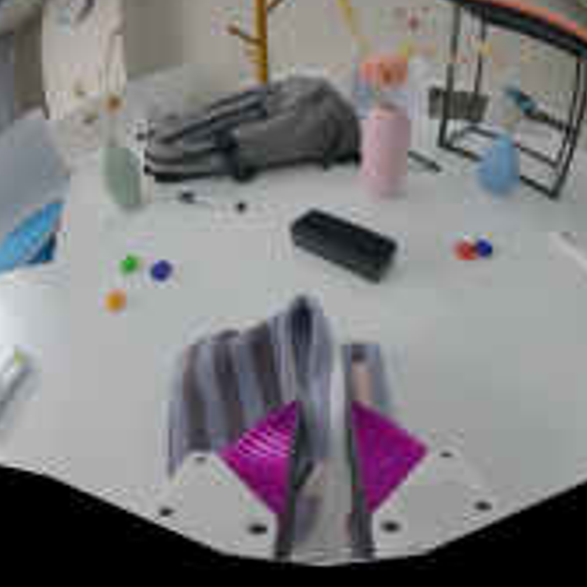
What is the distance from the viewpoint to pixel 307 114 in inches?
19.91

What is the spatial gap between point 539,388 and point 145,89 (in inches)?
64.49

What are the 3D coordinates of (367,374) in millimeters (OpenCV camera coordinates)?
(60, 68, 246)

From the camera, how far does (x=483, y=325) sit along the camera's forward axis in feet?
0.955

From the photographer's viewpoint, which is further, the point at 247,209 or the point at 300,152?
the point at 300,152

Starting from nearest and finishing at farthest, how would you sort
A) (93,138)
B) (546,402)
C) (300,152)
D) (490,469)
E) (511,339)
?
(490,469), (546,402), (511,339), (300,152), (93,138)

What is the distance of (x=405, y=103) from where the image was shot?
1295 millimetres

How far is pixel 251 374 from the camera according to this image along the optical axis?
0.243m

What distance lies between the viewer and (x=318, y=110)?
503mm

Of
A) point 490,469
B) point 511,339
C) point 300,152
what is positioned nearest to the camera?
point 490,469

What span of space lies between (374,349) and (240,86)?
6.267ft

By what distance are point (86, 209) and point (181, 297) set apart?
461 millimetres

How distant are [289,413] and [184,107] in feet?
4.944

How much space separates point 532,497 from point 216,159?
66.6 cm

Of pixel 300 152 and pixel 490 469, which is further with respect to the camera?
pixel 300 152

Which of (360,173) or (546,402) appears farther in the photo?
(360,173)

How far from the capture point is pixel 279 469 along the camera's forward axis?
0.097m

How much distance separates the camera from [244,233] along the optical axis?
0.435 m

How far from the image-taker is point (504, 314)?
298mm

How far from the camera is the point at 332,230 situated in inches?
14.49

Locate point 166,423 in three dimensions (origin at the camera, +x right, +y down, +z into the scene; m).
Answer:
(-0.117, 0.117, 0.245)

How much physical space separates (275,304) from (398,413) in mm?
172

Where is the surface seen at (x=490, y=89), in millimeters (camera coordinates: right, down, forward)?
(1663, -1793, 1802)
